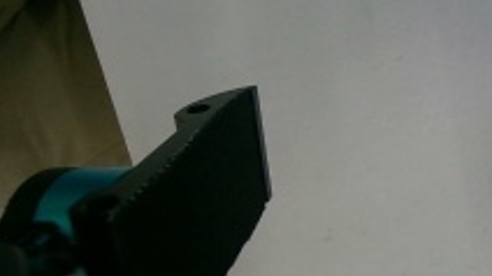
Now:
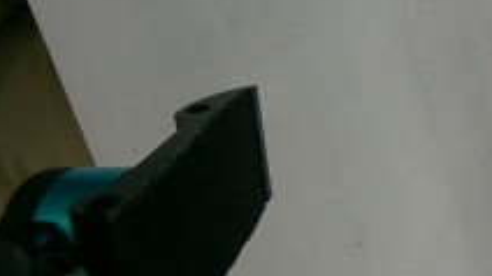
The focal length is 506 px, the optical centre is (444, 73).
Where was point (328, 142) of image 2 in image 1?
[313, 163]
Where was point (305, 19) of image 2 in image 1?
[305, 72]
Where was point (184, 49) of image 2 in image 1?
[210, 83]
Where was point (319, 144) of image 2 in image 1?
[306, 164]
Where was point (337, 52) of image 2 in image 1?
[327, 98]
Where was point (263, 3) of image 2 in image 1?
[274, 56]
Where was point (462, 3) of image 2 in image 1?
[424, 74]
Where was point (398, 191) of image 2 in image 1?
[361, 203]
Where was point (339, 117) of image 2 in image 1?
[323, 146]
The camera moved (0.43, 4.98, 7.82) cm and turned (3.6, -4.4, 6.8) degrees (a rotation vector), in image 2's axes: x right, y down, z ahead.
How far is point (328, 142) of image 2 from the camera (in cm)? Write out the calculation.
Same point in image 1: (313, 163)
Lens distortion: small
With the camera's turn undone = (313, 163) rotated by (-3.6, 4.4, -6.8) degrees = (365, 207)
Disparity in y = 207 − 142 = 65 px
Pixels from centre = 207 − 73 = 134 px
Depth = (focal length × move down − pixels from centre × move ahead) / disparity = (506 × 4.98 − 134 × 7.82) / 65 = (2519.88 − 1047.88) / 65 = 1472 / 65 = 22.6 cm
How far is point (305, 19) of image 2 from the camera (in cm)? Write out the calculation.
Same point in image 1: (305, 72)
Lens distortion: small
With the camera's turn undone = (305, 72) rotated by (-3.6, 4.4, -6.8) degrees = (348, 117)
Disparity in y = 117 − 19 = 98 px
Pixels from centre = 117 − 73 = 44 px
Depth = (focal length × move down − pixels from centre × move ahead) / disparity = (506 × 4.98 − 44 × 7.82) / 98 = (2519.88 − 344.08) / 98 = 2175.8 / 98 = 22.2 cm
